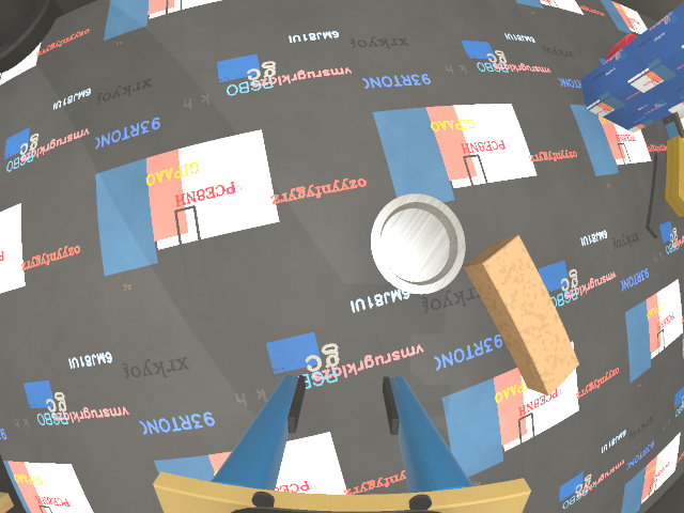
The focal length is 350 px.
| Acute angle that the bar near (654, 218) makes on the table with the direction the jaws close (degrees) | 61 |
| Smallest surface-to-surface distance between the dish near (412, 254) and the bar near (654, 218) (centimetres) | 20.8 |
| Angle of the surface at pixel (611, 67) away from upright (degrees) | 0 |
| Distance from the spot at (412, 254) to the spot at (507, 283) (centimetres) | 5.6 |
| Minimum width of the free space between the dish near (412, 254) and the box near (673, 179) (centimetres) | 26.0 |
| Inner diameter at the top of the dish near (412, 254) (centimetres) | 4.6 |
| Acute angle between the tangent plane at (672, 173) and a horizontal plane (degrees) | 90 |
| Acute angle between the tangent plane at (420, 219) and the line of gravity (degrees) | 90 |
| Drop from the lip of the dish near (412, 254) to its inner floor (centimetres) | 0.7 |
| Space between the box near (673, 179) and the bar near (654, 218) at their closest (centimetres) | 0.6 |
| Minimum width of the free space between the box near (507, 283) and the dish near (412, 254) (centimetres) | 0.5 |
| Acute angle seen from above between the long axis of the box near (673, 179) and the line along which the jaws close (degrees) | 63 |
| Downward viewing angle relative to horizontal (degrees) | 80 |
